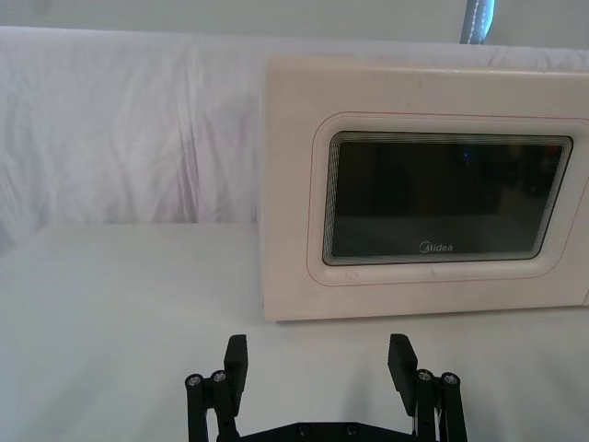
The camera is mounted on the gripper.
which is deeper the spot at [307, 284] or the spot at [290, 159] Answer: spot at [307, 284]
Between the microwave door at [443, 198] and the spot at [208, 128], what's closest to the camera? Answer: microwave door at [443, 198]
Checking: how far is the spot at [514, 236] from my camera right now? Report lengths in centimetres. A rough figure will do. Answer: 36
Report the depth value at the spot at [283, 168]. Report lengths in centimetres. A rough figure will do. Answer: 29
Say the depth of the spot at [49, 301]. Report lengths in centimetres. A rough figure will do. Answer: 40
